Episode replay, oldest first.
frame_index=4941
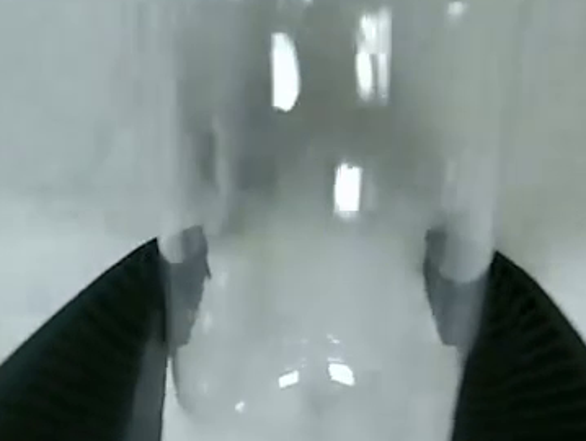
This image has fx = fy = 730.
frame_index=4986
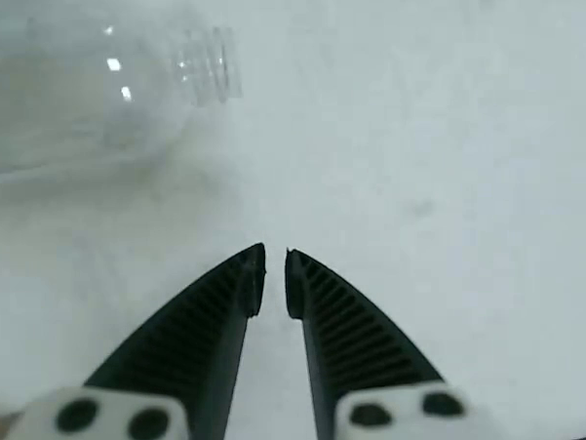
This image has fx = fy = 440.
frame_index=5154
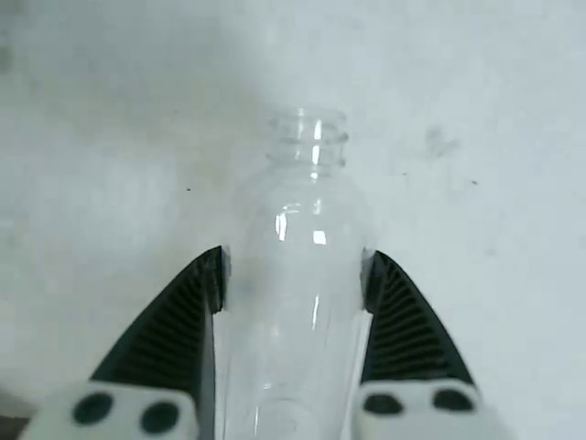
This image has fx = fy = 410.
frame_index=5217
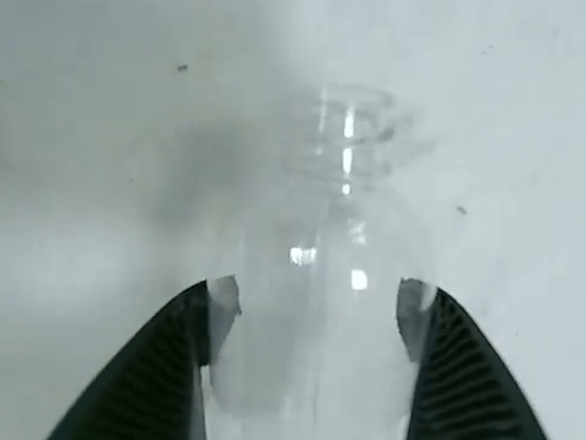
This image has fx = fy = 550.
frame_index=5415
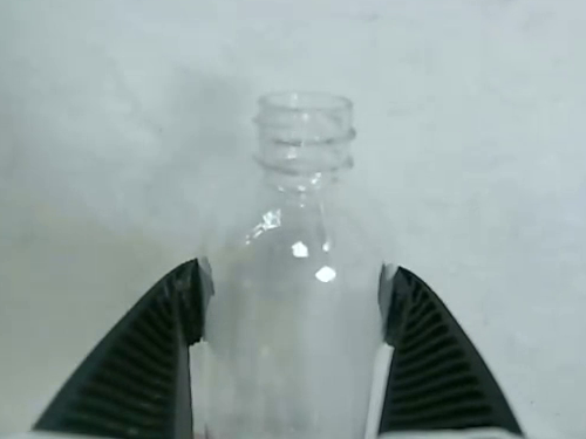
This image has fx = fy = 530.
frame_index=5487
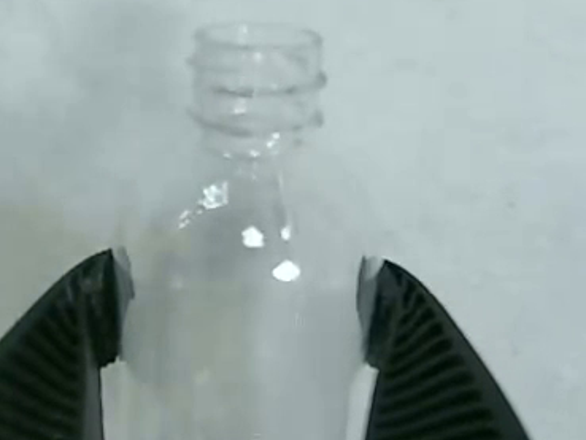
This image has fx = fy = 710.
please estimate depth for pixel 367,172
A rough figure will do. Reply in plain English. It's about 15 cm away.
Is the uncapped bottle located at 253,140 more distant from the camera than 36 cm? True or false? false
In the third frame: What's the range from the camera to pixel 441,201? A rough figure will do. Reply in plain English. Approximately 18 cm.
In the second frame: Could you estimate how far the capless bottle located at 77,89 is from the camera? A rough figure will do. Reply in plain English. Somewhere near 15 cm.
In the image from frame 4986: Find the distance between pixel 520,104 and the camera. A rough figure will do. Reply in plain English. 16 cm from the camera.
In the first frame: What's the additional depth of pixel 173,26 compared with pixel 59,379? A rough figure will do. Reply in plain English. Pixel 173,26 is 3 cm farther back.
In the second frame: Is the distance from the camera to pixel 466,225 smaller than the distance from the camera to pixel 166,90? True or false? false
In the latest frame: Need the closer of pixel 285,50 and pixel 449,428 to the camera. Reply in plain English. Pixel 449,428, it seems.
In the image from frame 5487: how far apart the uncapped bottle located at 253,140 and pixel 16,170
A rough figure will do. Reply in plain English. I get 5 cm.
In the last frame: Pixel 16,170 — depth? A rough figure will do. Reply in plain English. The camera is 15 cm from pixel 16,170.
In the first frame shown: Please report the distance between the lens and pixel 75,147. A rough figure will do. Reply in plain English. Estimated at 14 cm.
